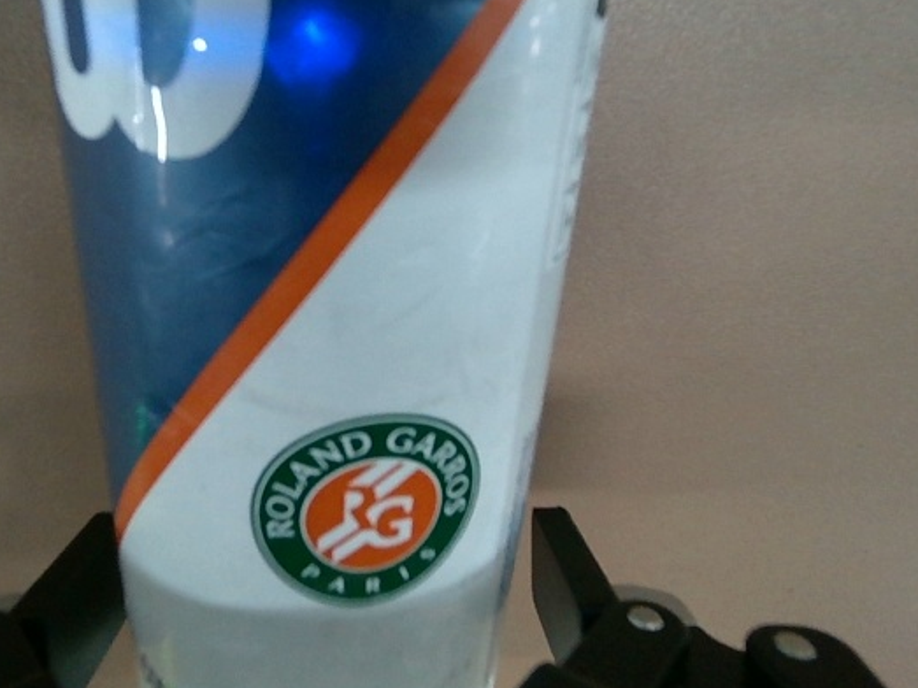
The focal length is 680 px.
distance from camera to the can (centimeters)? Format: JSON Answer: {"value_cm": 6.4}
